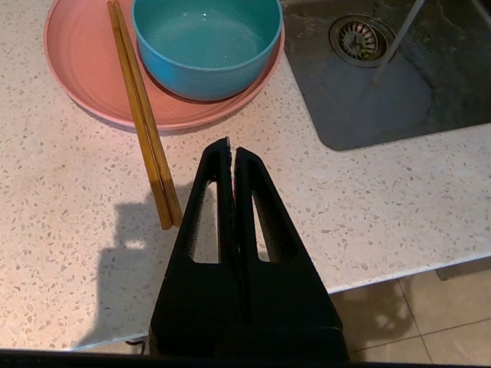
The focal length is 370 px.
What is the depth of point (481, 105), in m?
0.556
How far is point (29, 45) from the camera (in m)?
0.332
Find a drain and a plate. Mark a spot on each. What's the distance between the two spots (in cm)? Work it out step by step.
Drain: pixel (361, 34), depth ≈ 60.7 cm
Plate: pixel (80, 49), depth ≈ 31.5 cm
Difference across the image ≈ 39.6 cm
Depth difference = 60.7 − 31.5 = 29.2 cm
Straight-line distance = √(difference across the image² + depth difference²) = √(39.6² + 29.2²) = 49.2 cm
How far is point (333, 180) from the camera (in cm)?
28.2
